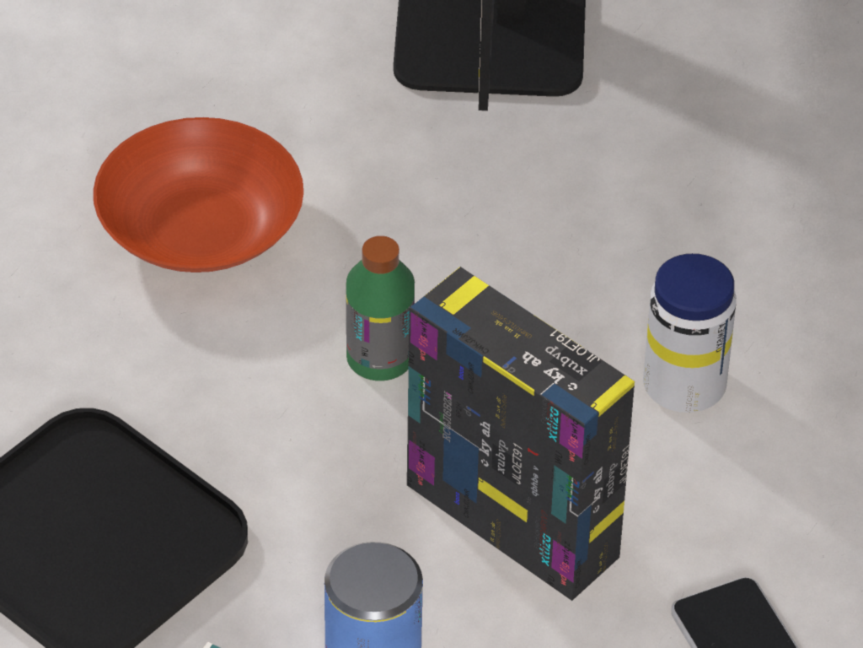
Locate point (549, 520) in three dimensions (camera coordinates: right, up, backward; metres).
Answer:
(0.091, -0.151, -2.780)

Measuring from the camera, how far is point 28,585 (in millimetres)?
2824

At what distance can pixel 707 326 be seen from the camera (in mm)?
2877

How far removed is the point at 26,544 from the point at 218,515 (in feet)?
0.505

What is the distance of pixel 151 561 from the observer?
111.90 inches

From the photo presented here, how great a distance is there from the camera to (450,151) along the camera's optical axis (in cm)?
315.7

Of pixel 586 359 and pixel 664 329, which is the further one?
pixel 664 329

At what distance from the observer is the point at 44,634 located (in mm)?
2783

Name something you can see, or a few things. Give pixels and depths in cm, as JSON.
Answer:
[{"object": "bowl", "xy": [198, 194], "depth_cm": 311.2}, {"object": "box", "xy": [517, 432], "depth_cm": 273.8}]

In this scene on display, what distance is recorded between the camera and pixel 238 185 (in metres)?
3.116

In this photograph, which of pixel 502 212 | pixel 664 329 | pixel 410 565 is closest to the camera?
pixel 410 565

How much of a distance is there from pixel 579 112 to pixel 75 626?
2.318 feet

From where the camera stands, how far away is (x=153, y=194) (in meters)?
3.108

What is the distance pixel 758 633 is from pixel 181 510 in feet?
1.539

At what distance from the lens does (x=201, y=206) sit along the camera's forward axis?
310.3 cm

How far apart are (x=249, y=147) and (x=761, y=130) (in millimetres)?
454

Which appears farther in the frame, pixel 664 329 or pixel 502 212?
pixel 502 212

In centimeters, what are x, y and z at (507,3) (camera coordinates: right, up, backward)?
(6.8, 28.7, -323.4)
